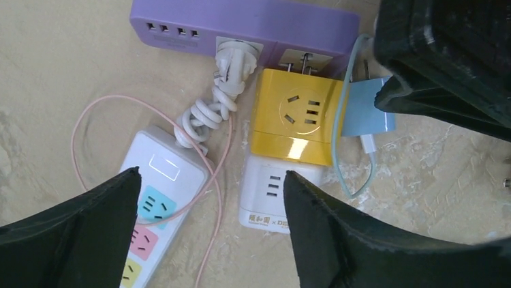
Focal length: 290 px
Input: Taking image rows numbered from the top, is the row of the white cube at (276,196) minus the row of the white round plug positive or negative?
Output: Positive.
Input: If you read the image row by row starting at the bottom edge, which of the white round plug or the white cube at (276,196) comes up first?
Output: The white cube.
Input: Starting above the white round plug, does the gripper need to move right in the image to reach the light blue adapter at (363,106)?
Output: Yes.
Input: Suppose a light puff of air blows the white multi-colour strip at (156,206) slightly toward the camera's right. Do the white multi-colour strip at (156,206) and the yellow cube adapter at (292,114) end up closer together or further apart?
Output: Closer together.
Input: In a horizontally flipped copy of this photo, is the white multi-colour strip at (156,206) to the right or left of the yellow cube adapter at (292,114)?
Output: Right.
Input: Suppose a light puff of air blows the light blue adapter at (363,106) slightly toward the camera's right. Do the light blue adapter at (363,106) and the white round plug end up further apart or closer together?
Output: Further apart.
